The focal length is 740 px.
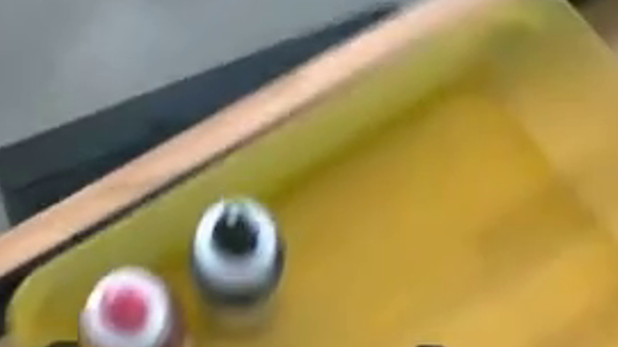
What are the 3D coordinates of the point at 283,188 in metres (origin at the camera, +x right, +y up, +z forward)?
(-0.013, -0.007, 0.352)

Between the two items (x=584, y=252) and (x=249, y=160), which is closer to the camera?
(x=249, y=160)

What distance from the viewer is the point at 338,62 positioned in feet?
1.236

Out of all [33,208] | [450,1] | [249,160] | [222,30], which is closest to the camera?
[249,160]

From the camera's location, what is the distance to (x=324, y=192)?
35.8cm

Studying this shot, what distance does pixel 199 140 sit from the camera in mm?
361

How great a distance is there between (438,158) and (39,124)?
103.3 cm

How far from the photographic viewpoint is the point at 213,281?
0.245 meters

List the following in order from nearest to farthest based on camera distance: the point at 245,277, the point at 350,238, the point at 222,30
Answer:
the point at 245,277, the point at 350,238, the point at 222,30

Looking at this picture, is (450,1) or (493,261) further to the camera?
(450,1)

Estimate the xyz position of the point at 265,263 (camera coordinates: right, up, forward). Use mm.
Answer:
(-15, -30, 246)

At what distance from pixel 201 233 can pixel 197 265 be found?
11 millimetres

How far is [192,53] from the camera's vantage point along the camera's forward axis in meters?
1.318

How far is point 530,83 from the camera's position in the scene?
37.4 cm

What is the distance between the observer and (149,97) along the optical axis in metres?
0.743

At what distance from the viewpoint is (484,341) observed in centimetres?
33.7

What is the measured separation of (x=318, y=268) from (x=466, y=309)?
68 mm

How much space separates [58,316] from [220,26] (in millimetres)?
1106

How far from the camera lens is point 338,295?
0.340 metres

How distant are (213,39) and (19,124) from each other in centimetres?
37.2

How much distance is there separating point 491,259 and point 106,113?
1.604 feet

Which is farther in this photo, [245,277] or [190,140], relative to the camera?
[190,140]

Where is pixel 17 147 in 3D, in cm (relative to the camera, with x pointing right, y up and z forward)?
(-29.6, 2.8, 72.1)
